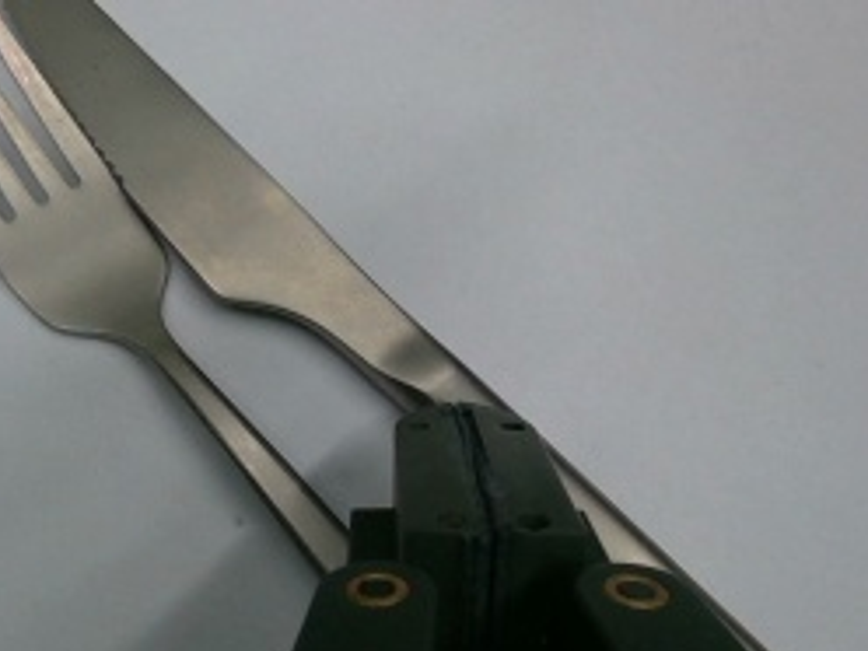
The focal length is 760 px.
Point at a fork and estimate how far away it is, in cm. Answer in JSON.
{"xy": [75, 253], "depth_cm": 12.2}
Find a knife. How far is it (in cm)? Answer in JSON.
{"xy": [253, 246], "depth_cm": 12.7}
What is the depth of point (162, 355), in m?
0.116
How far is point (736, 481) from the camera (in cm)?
12.5
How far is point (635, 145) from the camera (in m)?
0.149
